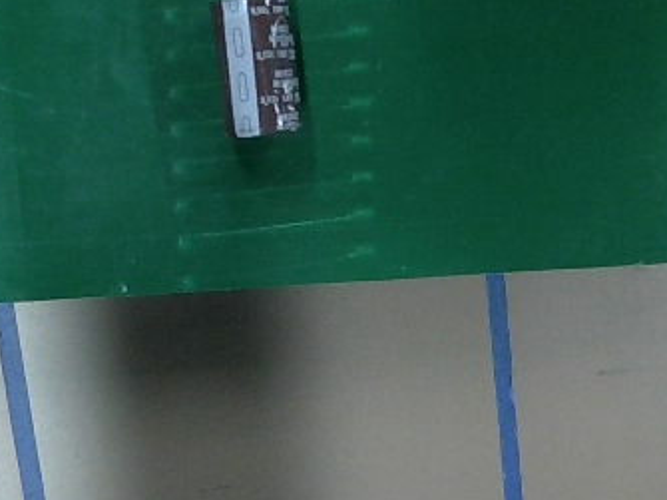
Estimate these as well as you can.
Given the capacitor @ (259, 66) and the point at (279, 315), the farther one from the lens is the point at (279, 315).
The depth of the point at (102, 253) is 35.6cm.
Measured from the camera, the point at (32, 190) is 34.6cm away.
